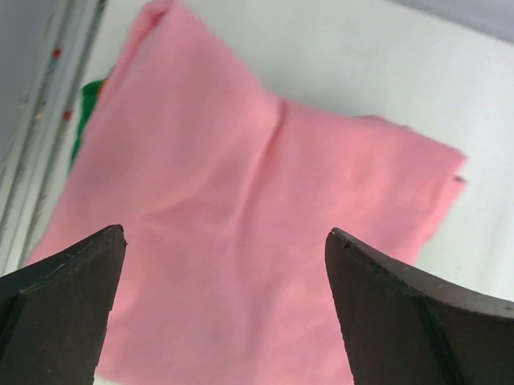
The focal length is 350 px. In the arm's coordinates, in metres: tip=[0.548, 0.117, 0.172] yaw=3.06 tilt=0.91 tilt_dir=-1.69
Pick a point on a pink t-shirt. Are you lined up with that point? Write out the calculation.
Pink t-shirt: pixel (251, 208)
Spot straight below the gripper: (214, 228)
Gap right in the image: about 0.024 m
Gap up in the image: about 0.012 m
Image right, in the arm's axes = (cos(yaw), sin(yaw)) = (cos(3.06), sin(3.06)) = (-0.997, 0.082)
Image up, in the arm's axes = (-sin(yaw), cos(yaw)) = (-0.082, -0.997)
Move = gap right * image right + gap up * image up = 0.024 * (-0.997, 0.082) + 0.012 * (-0.082, -0.997) = (-0.025, -0.010) m
Goal = tip + move = (0.548, 0.117) + (-0.025, -0.010) = (0.523, 0.107) m
Distance to move = sqrt((-0.025)^2 + (-0.010)^2) = 0.027 m
Lined up (within 0.02 m)? 0.027 >= 0.02, so no
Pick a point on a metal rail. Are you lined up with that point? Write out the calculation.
Metal rail: pixel (27, 184)
Spot straight below the gripper: (214, 228)
Gap right in the image: about -0.158 m
Gap up in the image: about 0.031 m
Image right, in the arm's axes = (cos(yaw), sin(yaw)) = (cos(3.06), sin(3.06)) = (-0.997, 0.082)
Image up, in the arm's axes = (-sin(yaw), cos(yaw)) = (-0.082, -0.997)
Move = gap right * image right + gap up * image up = -0.158 * (-0.997, 0.082) + 0.031 * (-0.082, -0.997) = (0.155, -0.044) m
Goal = tip + move = (0.548, 0.117) + (0.155, -0.044) = (0.703, 0.073) m
Distance to move = sqrt(0.155^2 + (-0.044)^2) = 0.161 m
Lined up (within 0.02 m)? 0.161 >= 0.02, so no
